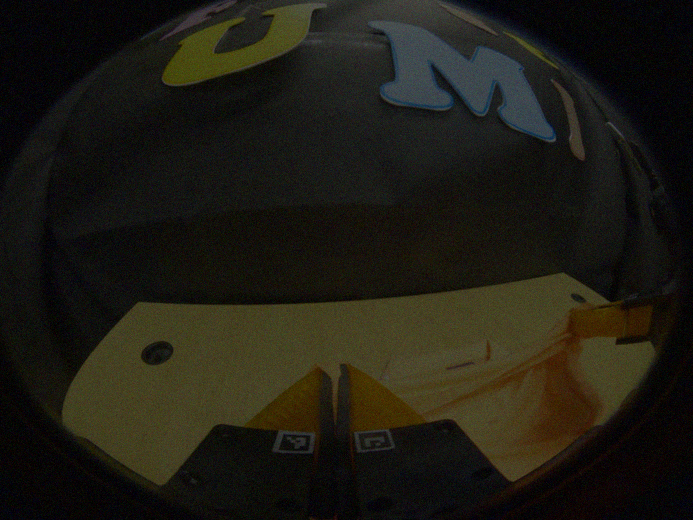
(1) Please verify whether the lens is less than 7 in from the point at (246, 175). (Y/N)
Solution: N
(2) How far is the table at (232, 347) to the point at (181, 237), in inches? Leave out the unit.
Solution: 8.6
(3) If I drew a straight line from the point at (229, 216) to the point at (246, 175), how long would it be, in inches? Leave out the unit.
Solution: 2.9
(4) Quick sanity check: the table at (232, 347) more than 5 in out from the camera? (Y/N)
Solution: Y
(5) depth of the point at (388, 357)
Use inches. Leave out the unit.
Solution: 10.0
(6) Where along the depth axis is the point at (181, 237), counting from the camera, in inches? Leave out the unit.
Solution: 12.1
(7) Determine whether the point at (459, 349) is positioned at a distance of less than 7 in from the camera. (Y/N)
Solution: N
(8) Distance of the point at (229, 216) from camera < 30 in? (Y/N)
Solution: Y
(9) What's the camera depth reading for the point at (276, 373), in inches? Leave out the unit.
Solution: 8.7
